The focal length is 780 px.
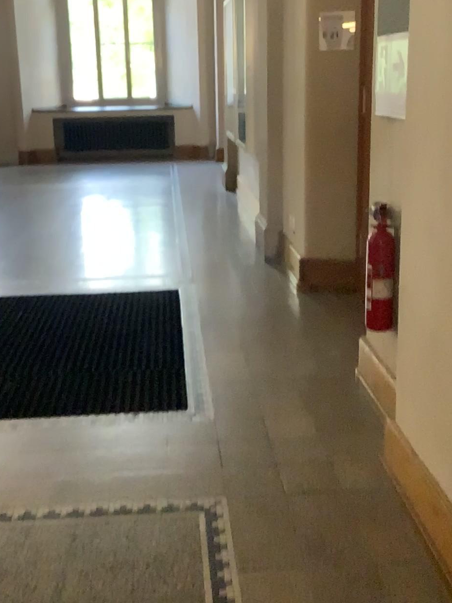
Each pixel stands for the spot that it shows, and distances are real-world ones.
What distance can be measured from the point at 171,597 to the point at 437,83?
1.61m

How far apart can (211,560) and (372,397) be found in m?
1.26

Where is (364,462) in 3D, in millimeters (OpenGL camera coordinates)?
(505, -585, -2901)

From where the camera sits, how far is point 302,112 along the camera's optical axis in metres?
4.73

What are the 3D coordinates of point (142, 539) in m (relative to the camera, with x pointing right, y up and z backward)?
(-0.26, -0.73, -2.46)

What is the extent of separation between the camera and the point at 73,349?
403 centimetres

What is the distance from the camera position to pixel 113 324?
4.38m

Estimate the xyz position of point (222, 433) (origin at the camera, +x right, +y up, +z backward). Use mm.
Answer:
(-14, -521, -3129)

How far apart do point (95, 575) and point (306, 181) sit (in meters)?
3.09

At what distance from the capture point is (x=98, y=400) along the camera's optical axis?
3.43 metres

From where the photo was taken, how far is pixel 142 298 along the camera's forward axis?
188 inches

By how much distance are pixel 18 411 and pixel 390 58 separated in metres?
2.09

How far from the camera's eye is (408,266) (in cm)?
266

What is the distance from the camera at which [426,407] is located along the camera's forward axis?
2441 mm

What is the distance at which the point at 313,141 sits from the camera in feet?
15.8

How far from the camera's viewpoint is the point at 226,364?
12.5 feet
